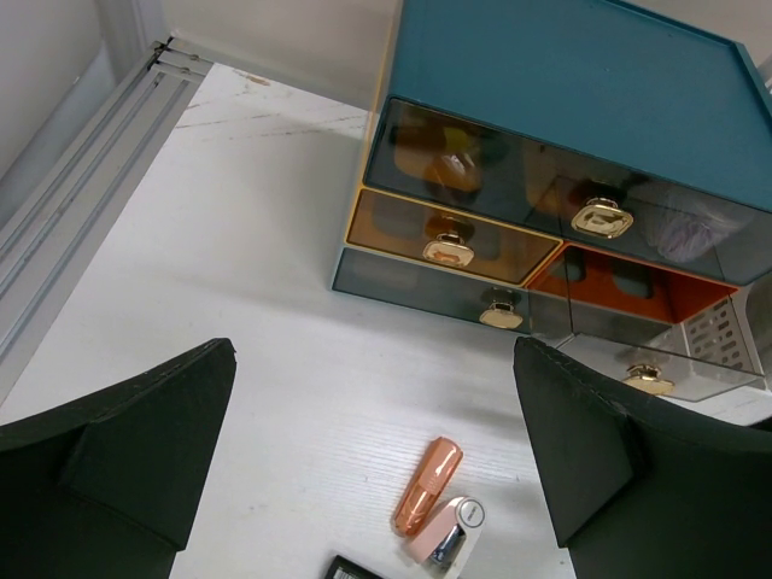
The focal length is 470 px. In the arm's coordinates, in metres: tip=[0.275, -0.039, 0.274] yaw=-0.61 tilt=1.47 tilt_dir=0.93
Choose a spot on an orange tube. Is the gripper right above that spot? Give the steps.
Orange tube: at (425, 485)
Spot straight below the gripper: (294, 498)
Error right in the image ≈ 0.103 m
Error up in the image ≈ 0.013 m
Image right, in the arm's axes = (cos(yaw), sin(yaw)) = (cos(-0.61), sin(-0.61)) = (0.820, -0.573)
Image up, in the arm's axes = (-sin(yaw), cos(yaw)) = (0.573, 0.820)
Move = error right · image right + error up · image up = 0.103 · (0.820, -0.573) + 0.013 · (0.573, 0.820) = (0.092, -0.048) m
Target = tip + move = (0.275, -0.039) + (0.092, -0.048) = (0.367, -0.087) m
Length of the move = √(0.092² + (-0.048)²) = 0.104 m
Lined up (within 0.02 m)? 0.104 ≥ 0.02, so no
